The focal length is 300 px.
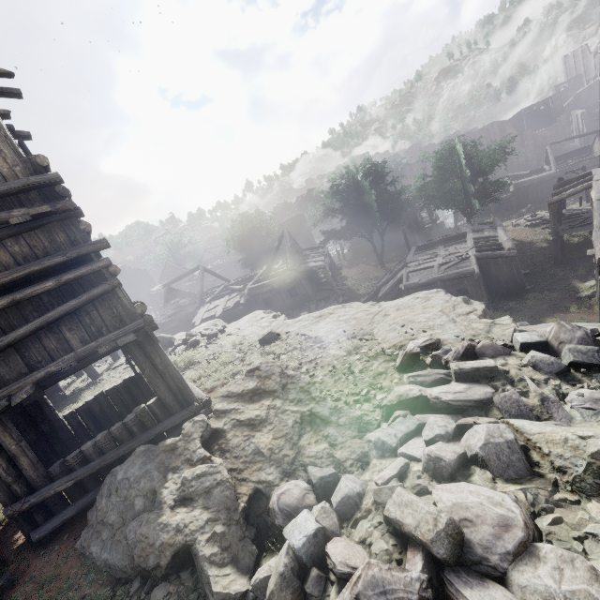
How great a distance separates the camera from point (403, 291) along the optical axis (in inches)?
830

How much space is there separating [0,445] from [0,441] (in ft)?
0.48

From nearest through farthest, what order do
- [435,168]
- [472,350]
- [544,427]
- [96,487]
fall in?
[544,427]
[472,350]
[96,487]
[435,168]

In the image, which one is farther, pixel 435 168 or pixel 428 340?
pixel 435 168

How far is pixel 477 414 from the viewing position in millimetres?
4320

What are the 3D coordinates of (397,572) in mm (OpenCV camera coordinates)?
(848, 2356, 2596)

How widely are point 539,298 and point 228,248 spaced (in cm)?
3191

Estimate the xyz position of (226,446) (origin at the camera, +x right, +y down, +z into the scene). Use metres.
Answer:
(-1.25, 2.48, 5.08)

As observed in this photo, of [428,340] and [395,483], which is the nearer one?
[395,483]

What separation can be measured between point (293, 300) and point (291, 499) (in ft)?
70.6

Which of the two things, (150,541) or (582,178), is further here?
(582,178)

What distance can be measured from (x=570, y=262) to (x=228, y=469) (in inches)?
1082

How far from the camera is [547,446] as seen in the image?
3.38 m

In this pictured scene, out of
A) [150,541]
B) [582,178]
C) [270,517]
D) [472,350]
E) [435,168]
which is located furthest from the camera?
[435,168]

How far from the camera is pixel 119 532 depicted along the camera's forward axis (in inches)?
186

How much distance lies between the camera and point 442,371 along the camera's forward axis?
5277 millimetres

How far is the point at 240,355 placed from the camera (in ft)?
35.0

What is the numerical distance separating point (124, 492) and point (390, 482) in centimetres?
456

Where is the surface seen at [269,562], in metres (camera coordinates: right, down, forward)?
(-0.37, 3.20, 3.66)

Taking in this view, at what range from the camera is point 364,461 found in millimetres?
4289

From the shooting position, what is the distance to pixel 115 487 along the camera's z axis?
17.5 feet

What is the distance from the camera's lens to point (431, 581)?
2527 mm

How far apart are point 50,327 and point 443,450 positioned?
7.27 metres
